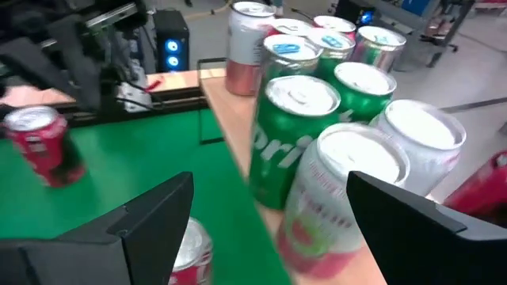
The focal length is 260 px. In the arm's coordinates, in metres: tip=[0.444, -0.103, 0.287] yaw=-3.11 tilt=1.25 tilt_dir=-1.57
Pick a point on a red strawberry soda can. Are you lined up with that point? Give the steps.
Red strawberry soda can: pixel (478, 199)
Spot straight below the gripper: below the picture
Offset right in the picture ~ 0.170 m
Offset up in the picture ~ 0.050 m
Picture right, in the arm's axes = (cos(yaw), sin(yaw)) = (cos(-3.11), sin(-3.11)) = (-1.000, -0.032)
Picture up, in the arm's axes = (-sin(yaw), cos(yaw)) = (0.032, -1.000)
Move = offset right * picture right + offset up * picture up = 0.170 * (-1.000, -0.032) + 0.050 * (0.032, -1.000) = (-0.168, -0.055) m
Target = tip + move = (0.444, -0.103) + (-0.168, -0.055) = (0.276, -0.158) m
Distance to move = sqrt((-0.168)**2 + (-0.055)**2) = 0.177 m
Lined up (within 0.02 m)? 0.177 >= 0.02, so no
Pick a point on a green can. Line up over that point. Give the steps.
Green can: pixel (298, 104)
Spot straight below the gripper: below the picture
Offset right in the picture ~ 0.025 m
Offset up in the picture ~ 0.087 m
Picture right, in the arm's axes = (cos(yaw), sin(yaw)) = (cos(-3.11), sin(-3.11)) = (-1.000, -0.032)
Picture up, in the arm's axes = (-sin(yaw), cos(yaw)) = (0.032, -1.000)
Move = offset right * picture right + offset up * picture up = 0.025 * (-1.000, -0.032) + 0.087 * (0.032, -1.000) = (-0.022, -0.088) m
Target = tip + move = (0.444, -0.103) + (-0.022, -0.088) = (0.422, -0.191) m
Distance to move = sqrt((-0.022)**2 + (-0.088)**2) = 0.091 m
Lined up before the move (within 0.02 m)? 0.091 >= 0.02, so no
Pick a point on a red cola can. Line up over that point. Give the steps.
Red cola can: pixel (37, 129)
Spot straight below the gripper: below the picture
Offset right in the picture ~ -0.281 m
Offset up in the picture ~ 0.197 m
Picture right, in the arm's axes = (cos(yaw), sin(yaw)) = (cos(-3.11), sin(-3.11)) = (-1.000, -0.032)
Picture up, in the arm's axes = (-sin(yaw), cos(yaw)) = (0.032, -1.000)
Move = offset right * picture right + offset up * picture up = -0.281 * (-1.000, -0.032) + 0.197 * (0.032, -1.000) = (0.287, -0.188) m
Target = tip + move = (0.444, -0.103) + (0.287, -0.188) = (0.731, -0.291) m
Distance to move = sqrt(0.287**2 + (-0.188)**2) = 0.343 m
Lined up before the move (within 0.02 m)? 0.343 >= 0.02, so no
